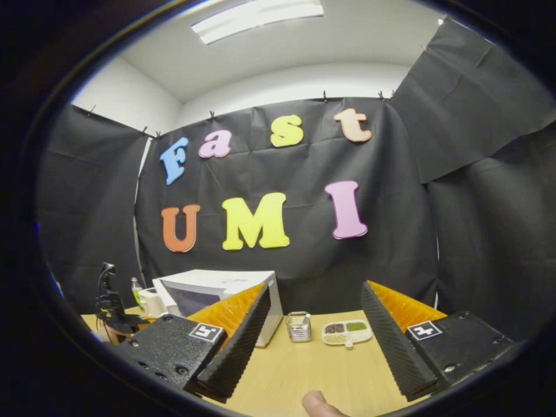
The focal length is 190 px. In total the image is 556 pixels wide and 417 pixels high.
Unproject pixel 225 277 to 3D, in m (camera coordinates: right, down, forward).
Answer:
(-0.228, 0.318, 0.708)

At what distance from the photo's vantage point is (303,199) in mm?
908

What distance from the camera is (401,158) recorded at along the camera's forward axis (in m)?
0.794

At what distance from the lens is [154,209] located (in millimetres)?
1059

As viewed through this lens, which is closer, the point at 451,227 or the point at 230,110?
the point at 451,227

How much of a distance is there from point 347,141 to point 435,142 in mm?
469

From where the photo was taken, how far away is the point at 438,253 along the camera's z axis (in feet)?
2.054

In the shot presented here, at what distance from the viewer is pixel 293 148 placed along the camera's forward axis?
965 mm

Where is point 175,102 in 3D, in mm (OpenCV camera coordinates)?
(-1321, -1426, 1642)

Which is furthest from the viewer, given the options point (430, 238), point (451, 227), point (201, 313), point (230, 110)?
point (230, 110)

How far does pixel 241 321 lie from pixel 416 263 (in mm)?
928

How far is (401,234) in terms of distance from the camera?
73.4cm

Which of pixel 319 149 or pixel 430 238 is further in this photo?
pixel 319 149

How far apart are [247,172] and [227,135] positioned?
360 mm

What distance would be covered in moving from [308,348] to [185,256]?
0.872m

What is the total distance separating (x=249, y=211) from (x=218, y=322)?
0.893 m

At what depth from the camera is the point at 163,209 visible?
1057mm

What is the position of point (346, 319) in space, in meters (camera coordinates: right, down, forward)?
(0.254, 0.510, 0.582)

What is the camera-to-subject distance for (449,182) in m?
0.535

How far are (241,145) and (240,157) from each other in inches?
3.72

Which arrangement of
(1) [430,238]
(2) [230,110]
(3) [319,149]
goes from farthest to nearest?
(2) [230,110] → (3) [319,149] → (1) [430,238]

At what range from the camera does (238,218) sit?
98.0 centimetres

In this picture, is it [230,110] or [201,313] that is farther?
[230,110]
